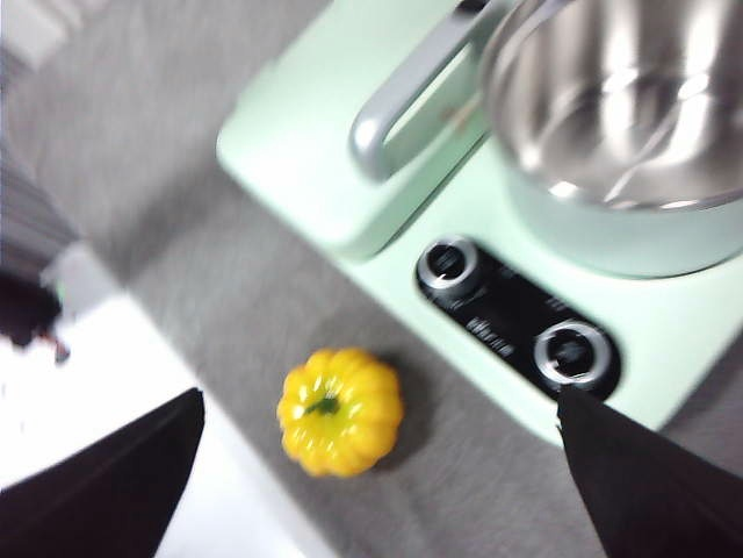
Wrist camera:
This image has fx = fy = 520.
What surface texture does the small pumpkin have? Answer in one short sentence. It has rounded ribs running outward from its stem.
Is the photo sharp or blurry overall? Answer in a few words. Rather blurry overall
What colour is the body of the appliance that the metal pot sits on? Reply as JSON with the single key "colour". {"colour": "mint green"}
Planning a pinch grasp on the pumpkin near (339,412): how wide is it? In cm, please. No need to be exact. Just about 8 centimetres.
